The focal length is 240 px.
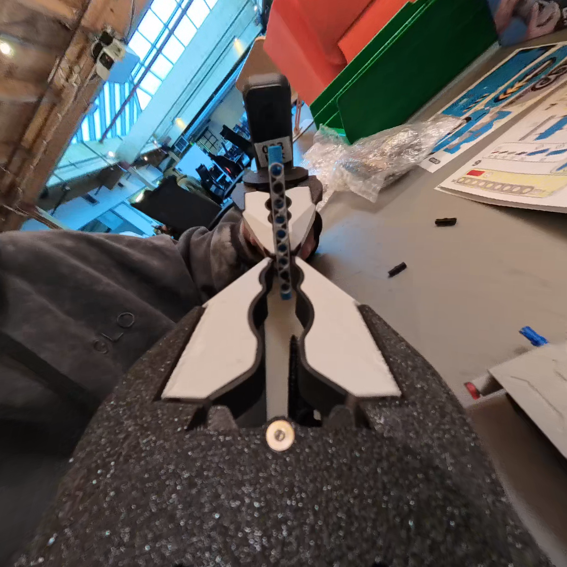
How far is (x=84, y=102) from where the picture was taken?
3.864 meters

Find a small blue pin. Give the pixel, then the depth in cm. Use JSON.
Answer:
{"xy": [286, 295], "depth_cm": 15.0}

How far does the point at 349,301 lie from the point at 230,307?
0.158 feet

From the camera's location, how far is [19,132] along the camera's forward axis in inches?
149.51

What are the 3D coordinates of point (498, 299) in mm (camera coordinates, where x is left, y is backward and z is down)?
(-137, -151, 10)

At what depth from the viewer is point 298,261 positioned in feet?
0.408

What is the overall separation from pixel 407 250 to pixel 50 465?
36.8 centimetres

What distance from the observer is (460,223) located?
203 mm

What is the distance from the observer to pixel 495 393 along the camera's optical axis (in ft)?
0.413

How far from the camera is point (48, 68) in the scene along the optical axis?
350.1 centimetres

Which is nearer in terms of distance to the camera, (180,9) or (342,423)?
(342,423)

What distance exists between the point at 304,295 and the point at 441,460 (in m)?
0.065

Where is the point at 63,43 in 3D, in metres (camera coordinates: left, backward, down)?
(3.153, -3.407, -3.441)

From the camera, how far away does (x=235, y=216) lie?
392 mm

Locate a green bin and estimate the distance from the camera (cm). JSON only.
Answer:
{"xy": [399, 86], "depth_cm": 36.1}

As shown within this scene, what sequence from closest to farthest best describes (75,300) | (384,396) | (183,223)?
(384,396) < (75,300) < (183,223)

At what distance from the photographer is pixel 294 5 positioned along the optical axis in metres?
0.470

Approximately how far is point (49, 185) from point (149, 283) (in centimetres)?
631.2

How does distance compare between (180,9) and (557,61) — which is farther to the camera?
(180,9)
